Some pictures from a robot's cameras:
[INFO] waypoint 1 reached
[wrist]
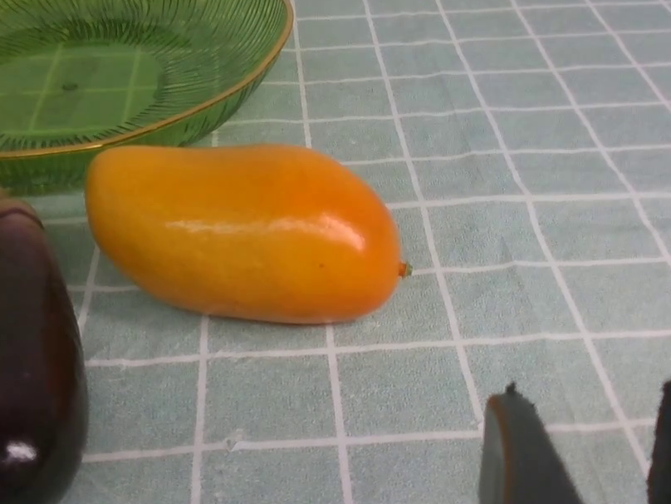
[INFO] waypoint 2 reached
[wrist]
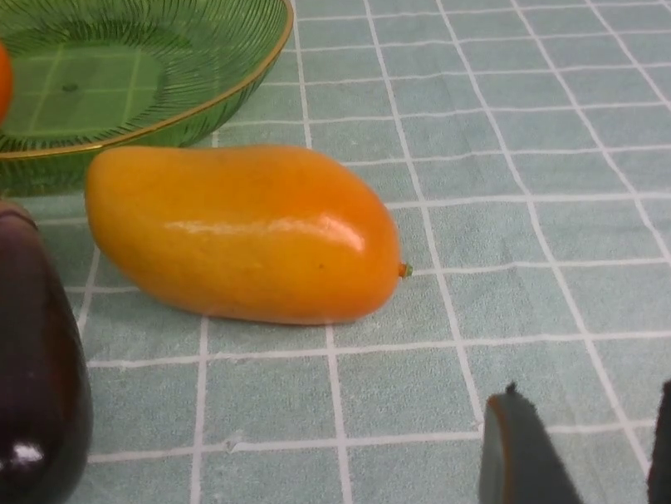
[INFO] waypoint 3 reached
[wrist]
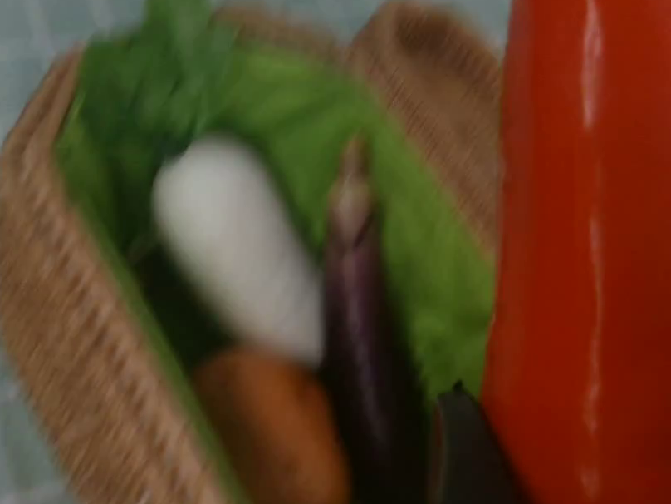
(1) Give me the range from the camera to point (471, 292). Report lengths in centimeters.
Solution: 35.5 cm.
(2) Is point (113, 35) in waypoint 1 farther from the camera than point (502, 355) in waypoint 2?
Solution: Yes.
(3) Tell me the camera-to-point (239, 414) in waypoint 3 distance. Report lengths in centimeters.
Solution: 29.4 cm.
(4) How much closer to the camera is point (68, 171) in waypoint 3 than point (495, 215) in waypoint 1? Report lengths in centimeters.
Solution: 6.2 cm.
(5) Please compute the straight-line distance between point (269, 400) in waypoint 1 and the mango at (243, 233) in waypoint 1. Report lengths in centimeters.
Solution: 6.0 cm.
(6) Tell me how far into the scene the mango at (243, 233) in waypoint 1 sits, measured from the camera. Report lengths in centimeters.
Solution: 25.3 cm.
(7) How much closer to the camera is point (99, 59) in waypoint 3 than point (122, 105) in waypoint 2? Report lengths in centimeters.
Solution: 11.9 cm.
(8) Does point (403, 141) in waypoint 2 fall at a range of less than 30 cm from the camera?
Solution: No.
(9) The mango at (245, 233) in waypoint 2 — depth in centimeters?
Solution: 25.2 cm.
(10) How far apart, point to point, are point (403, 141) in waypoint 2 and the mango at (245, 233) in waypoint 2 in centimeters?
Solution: 15.2 cm.
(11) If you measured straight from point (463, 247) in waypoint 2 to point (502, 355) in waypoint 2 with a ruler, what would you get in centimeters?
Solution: 5.9 cm.
